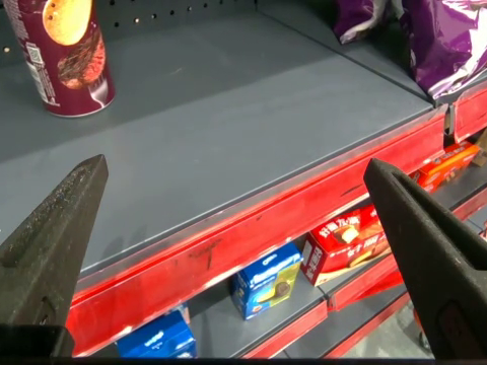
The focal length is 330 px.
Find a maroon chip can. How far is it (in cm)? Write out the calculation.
Position in the image: (55, 25)
Edges: (26, 62), (103, 42)
Size in pixels = sqrt((103 - 26)^2 + (62 - 42)^2) = 80 px
Physical size ≈ 5.8 cm
Distance = focal length * physical size / size in pixels = 330 * 5.8 / 80 = 23.9 cm
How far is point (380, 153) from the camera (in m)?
0.28
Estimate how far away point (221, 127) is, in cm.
28.1
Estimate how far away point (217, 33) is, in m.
0.40
